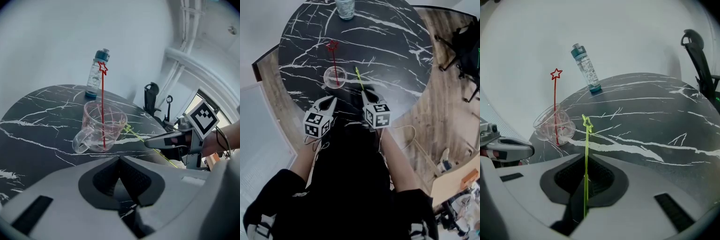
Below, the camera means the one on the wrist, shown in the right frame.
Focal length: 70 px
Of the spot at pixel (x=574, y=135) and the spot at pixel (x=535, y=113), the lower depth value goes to the spot at pixel (x=574, y=135).
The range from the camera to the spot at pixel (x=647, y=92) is 22.1 centimetres.
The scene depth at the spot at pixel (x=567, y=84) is 59.6 centimetres.
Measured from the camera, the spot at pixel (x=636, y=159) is 10.3 centimetres away.
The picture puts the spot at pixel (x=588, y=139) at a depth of 16.3 centimetres.
